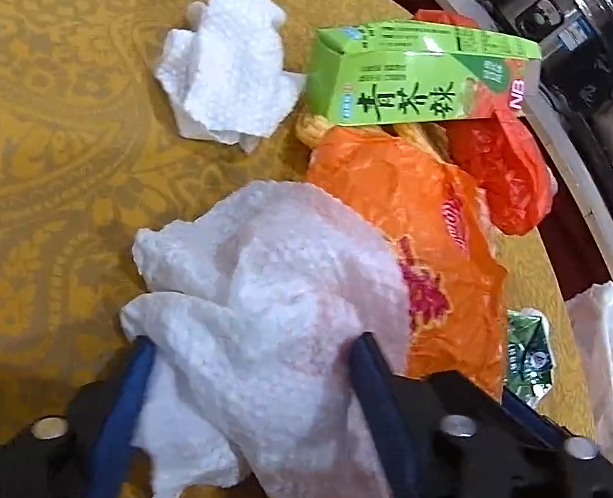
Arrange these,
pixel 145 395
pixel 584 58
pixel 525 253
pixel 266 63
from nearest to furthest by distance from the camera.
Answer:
pixel 145 395
pixel 266 63
pixel 525 253
pixel 584 58

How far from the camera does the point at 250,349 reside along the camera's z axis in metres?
0.105

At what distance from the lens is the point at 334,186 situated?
143mm

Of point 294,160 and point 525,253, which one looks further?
point 525,253

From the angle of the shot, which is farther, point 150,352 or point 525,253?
point 525,253

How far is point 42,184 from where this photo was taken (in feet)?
0.413

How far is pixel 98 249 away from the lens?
0.131 metres

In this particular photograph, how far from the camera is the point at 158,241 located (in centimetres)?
12.5

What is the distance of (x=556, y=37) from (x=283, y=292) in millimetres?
910

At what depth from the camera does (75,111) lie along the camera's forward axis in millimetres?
144

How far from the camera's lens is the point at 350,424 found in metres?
0.106

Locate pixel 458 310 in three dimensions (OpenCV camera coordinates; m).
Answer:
(0.050, 0.020, 0.136)

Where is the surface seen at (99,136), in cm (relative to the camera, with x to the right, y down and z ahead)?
(-7.7, -4.2, 14.7)

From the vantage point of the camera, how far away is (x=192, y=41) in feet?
0.512

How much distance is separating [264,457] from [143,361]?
0.041m

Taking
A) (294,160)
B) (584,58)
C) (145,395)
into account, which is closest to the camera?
(145,395)

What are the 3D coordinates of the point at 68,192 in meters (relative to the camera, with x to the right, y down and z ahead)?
(-0.080, -0.019, 0.131)

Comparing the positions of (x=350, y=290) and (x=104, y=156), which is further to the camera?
(x=104, y=156)

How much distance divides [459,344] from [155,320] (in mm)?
93

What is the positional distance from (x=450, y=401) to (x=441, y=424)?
0.062ft

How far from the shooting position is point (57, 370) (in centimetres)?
10.8

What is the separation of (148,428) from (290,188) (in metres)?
0.083

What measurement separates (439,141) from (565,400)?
0.229 metres
